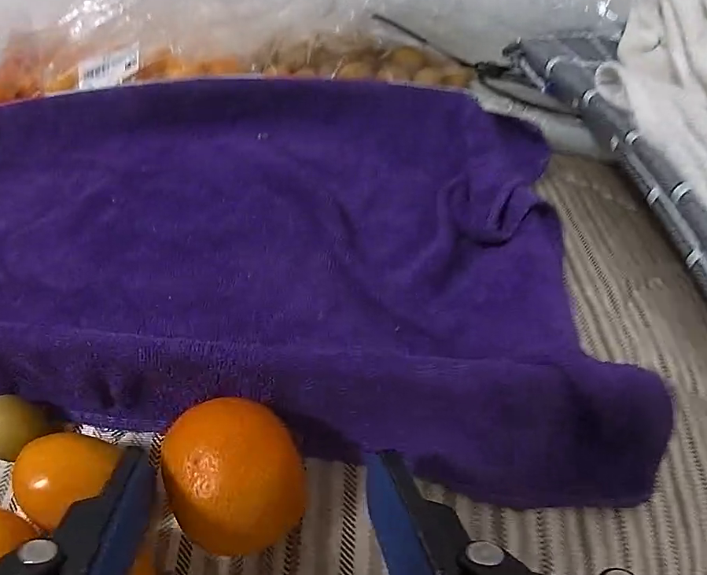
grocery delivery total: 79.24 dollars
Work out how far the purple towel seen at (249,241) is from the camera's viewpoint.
Approximately 210 millimeters

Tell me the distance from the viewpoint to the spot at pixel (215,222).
Approximately 220 millimeters

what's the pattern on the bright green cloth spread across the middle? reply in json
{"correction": "the cloth across the middle is purple, not bright green", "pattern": "none, it looks plain"}

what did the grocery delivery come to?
79.24 dollars

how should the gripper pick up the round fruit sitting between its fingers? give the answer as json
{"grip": "close both fingers gently around its sides", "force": "light, so the skin isn't bruised", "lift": "slowly and straight up"}

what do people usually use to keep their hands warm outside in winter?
gloves or mittens

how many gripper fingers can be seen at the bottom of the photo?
there are two gripper fingers.

